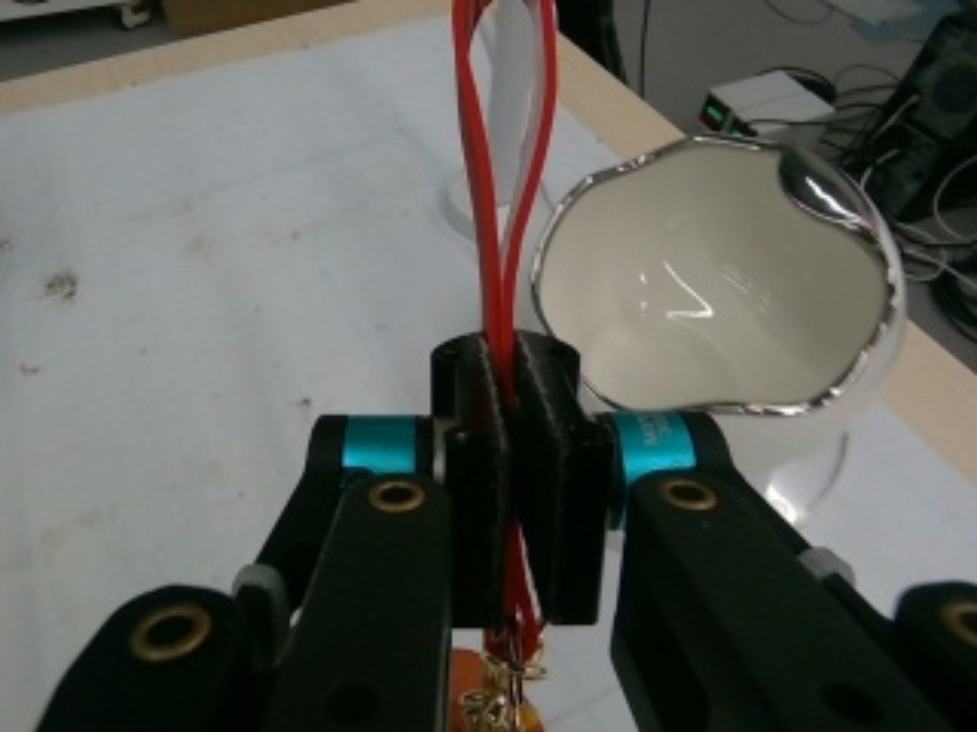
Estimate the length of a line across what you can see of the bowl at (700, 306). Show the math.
Real size ~ 12.9 cm
Opposite edges: (556, 206), (887, 371)
Size in the image = sqrt((887 - 556)**2 + (371 - 206)**2) = 370 px
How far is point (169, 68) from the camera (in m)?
0.510
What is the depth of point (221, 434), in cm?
29.9
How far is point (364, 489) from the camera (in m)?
0.072
